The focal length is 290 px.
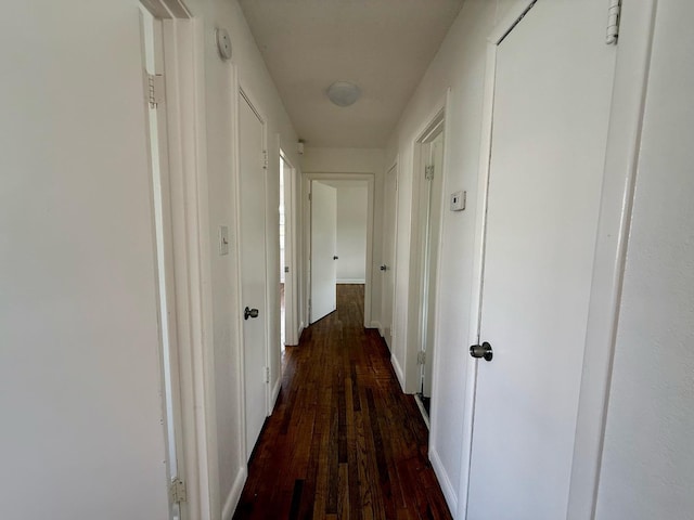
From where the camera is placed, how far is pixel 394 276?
2.91 meters

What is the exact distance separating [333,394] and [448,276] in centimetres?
146

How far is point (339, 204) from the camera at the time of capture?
22.7 feet

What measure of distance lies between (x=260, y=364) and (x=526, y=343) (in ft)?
5.18

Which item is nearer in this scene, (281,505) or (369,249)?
(281,505)

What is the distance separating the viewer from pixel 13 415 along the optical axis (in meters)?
0.49

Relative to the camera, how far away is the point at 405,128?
8.18 feet

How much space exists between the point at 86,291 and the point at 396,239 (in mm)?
2444

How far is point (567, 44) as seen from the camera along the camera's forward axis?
0.71m

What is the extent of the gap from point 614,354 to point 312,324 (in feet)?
11.9

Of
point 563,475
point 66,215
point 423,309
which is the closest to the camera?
point 66,215

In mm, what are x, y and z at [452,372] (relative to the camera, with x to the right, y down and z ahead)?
(518, 550, 1402)

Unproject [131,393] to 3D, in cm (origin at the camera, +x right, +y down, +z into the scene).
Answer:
(-58, 36, 77)

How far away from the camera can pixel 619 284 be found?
0.56 metres

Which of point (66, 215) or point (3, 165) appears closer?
point (3, 165)

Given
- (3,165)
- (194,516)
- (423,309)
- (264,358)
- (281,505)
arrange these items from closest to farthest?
1. (3,165)
2. (194,516)
3. (281,505)
4. (264,358)
5. (423,309)

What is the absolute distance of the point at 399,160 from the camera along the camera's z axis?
107 inches

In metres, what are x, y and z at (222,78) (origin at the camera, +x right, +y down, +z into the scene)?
(-0.52, -0.76, 1.19)

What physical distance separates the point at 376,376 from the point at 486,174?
6.89ft

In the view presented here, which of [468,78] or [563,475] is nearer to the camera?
[563,475]

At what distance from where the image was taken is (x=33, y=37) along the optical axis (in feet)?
1.65

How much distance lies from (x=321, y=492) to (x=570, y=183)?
5.63ft

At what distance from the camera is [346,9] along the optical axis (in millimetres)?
1337
